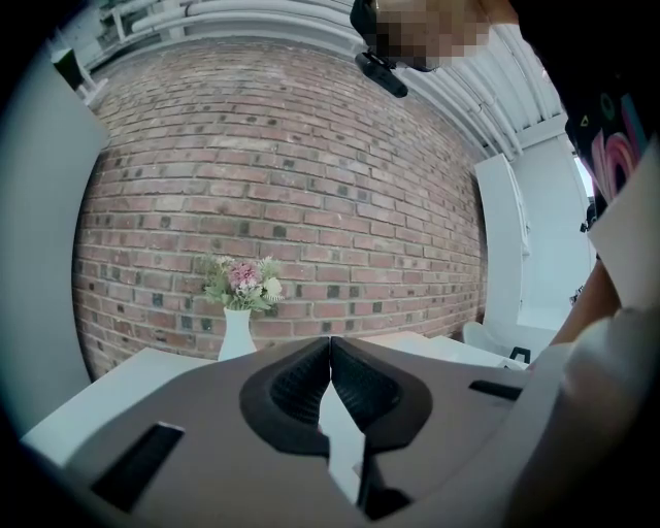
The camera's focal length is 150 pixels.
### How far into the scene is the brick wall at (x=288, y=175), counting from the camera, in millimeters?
It's 476 mm away.

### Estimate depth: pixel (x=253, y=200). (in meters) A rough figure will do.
Estimated at 0.44 m.

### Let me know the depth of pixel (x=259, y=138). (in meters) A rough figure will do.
Roughly 0.44 m.

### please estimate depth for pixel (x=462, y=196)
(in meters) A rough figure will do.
0.87 m or so.

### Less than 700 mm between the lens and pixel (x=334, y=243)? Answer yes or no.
Yes.

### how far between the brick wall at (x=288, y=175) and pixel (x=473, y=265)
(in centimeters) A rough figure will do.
I get 128 cm.

